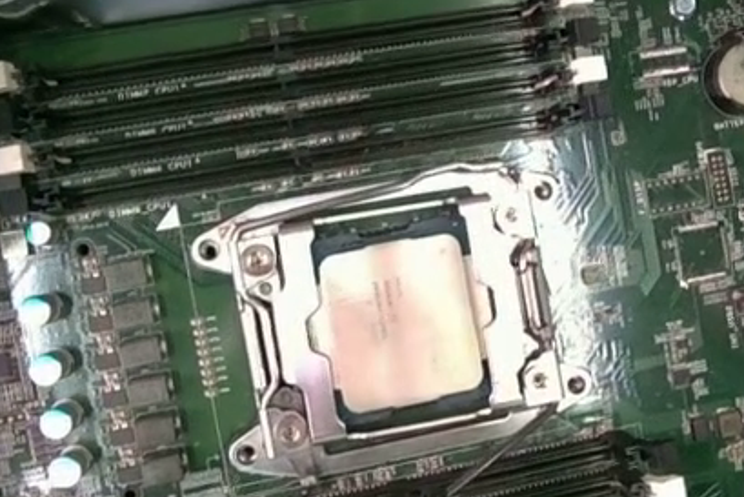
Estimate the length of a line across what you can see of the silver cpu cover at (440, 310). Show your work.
True size ≈ 8.2 cm
Edge pixels: (247, 348), (546, 290)
Apparent size = sqrt((546 - 247)^2 + (348 - 290)^2) = 305 px
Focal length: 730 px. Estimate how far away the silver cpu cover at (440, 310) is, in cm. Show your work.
Distance = focal length * true size / apparent size = 730 * 8.2 / 305 = 19.6 cm
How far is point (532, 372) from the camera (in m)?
0.198
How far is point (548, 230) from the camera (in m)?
0.205
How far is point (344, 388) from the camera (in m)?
0.190
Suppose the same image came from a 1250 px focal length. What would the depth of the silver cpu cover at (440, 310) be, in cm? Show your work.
Distance = focal length * true size / apparent size = 1250 * 8.2 / 305 = 33.6 cm
